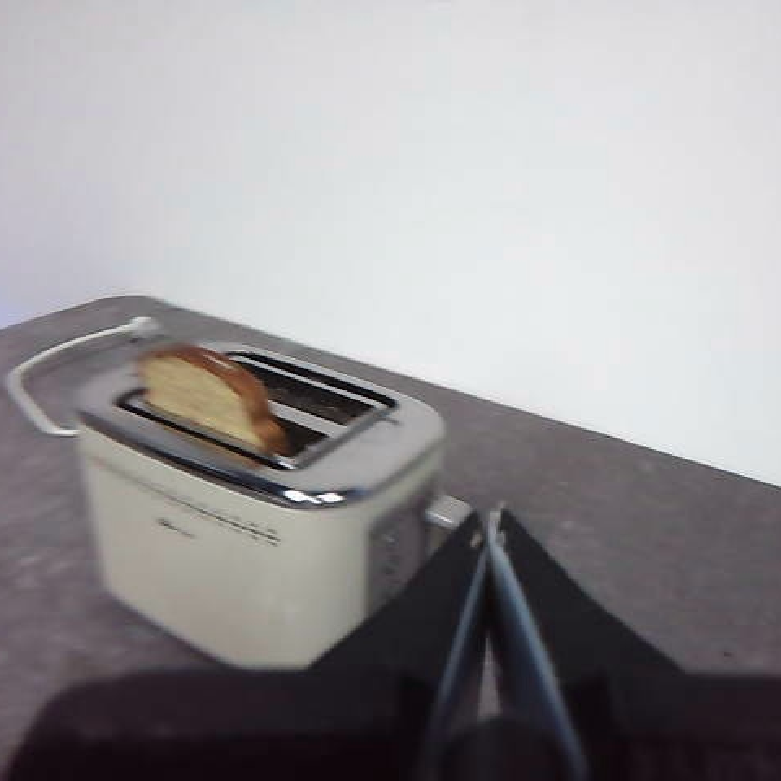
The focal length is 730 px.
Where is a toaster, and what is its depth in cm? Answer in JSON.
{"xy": [257, 554], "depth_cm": 44.8}
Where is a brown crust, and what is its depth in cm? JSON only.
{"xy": [210, 362], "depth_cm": 46.1}
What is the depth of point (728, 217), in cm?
72.7
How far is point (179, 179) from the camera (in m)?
1.039
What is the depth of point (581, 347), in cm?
85.3
